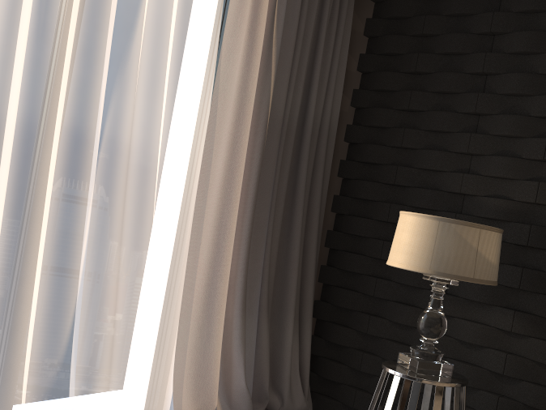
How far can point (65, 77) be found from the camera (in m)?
2.63

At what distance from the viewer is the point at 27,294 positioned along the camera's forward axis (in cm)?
262

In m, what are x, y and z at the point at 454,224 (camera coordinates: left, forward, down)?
(-0.70, 2.67, 0.07)

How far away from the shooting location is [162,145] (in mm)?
3164

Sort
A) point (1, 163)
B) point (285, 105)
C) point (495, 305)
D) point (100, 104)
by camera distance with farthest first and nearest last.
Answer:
point (285, 105), point (495, 305), point (100, 104), point (1, 163)

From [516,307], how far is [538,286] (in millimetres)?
154

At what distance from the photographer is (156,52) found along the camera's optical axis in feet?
9.88

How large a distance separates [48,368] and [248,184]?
1.21m

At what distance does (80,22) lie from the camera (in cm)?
276

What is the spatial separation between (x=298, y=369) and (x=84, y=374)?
3.95 ft

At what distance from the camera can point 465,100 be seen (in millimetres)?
3467

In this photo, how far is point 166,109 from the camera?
3156 millimetres

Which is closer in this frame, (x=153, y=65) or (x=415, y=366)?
(x=415, y=366)

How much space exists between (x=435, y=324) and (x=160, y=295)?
1.23 m

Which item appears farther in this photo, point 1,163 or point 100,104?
point 100,104

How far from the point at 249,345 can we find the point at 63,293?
42.8 inches

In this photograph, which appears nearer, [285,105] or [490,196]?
[490,196]

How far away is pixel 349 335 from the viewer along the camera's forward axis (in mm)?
3772

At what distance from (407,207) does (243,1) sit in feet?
4.20

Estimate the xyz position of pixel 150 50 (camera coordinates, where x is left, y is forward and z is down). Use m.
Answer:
(0.49, 3.01, -0.62)

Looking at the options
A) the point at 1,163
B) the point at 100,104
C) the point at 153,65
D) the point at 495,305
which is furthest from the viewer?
the point at 495,305

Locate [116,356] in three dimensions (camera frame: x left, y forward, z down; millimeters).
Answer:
(659, 3095, 642)

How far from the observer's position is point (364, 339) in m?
3.73
